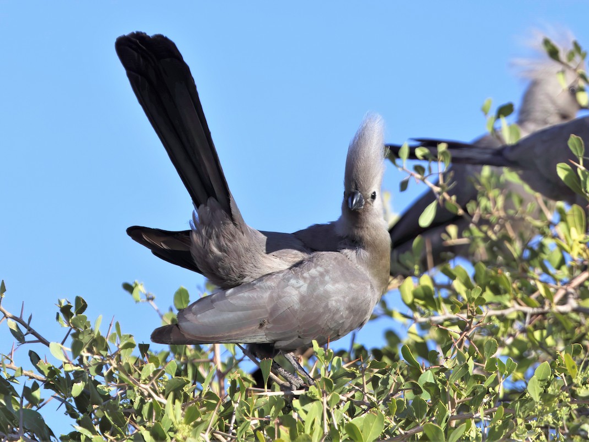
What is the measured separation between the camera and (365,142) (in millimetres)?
6936

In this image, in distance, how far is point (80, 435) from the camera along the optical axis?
5038 millimetres

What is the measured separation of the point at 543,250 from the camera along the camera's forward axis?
788cm

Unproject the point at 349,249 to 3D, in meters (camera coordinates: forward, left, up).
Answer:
(7.20, -0.29, -0.15)

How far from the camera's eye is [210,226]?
6720 millimetres

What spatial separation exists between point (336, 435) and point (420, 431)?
44 cm

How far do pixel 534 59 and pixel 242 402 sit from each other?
36.6ft

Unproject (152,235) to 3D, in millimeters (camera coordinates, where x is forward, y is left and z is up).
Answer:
(7331, 773, -79)

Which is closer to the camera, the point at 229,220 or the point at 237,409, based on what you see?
the point at 237,409

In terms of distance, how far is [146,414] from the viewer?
477 cm

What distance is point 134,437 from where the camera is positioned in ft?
15.2

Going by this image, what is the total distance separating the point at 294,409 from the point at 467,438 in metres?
0.78

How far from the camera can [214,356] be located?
6.86 meters

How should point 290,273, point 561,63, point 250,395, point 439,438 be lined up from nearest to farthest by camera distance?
1. point 439,438
2. point 250,395
3. point 290,273
4. point 561,63

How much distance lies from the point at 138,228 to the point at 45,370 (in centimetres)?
229

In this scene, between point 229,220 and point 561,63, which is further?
point 561,63

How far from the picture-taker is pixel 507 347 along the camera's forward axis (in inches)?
267

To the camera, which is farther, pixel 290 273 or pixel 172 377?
pixel 290 273

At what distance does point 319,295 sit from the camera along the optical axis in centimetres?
651

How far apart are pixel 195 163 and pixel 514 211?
3668mm

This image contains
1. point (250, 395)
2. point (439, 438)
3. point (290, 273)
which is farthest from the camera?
point (290, 273)

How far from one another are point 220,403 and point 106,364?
52cm

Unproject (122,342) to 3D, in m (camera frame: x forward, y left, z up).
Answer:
(5.18, 0.66, -0.47)
